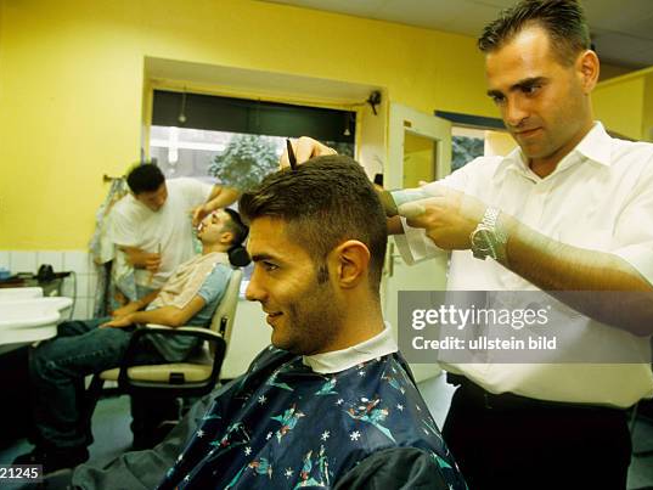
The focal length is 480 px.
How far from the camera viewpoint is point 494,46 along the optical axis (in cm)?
107

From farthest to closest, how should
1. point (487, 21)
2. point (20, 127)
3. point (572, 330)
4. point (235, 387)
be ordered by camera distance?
point (487, 21) > point (20, 127) > point (235, 387) > point (572, 330)

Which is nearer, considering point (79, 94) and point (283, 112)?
point (79, 94)

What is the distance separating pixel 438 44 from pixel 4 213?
3.50 m

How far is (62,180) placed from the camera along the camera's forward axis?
3272mm

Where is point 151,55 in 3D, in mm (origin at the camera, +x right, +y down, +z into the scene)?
(-1226, -1329, 3388)

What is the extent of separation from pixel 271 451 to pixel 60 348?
1.73 metres

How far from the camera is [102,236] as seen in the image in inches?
128

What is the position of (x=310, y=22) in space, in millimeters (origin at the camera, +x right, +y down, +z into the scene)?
(-121, -1712, 3710)

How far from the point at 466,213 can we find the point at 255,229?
424 mm

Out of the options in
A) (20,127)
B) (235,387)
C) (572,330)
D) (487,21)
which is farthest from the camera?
(487,21)

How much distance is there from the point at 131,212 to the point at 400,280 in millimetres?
1972

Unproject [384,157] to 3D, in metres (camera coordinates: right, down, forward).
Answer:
(0.48, -0.72, 3.94)

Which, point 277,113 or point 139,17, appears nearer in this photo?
point 139,17

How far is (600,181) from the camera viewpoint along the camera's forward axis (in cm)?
101

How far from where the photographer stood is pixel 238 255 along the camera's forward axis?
265 centimetres

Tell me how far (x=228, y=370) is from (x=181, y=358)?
4.69ft

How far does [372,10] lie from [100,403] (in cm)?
345

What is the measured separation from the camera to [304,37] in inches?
146

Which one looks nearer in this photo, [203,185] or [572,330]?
[572,330]

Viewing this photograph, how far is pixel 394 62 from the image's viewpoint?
3939mm

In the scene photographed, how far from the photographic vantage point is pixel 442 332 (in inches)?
47.7

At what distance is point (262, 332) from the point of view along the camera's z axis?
3.80 meters
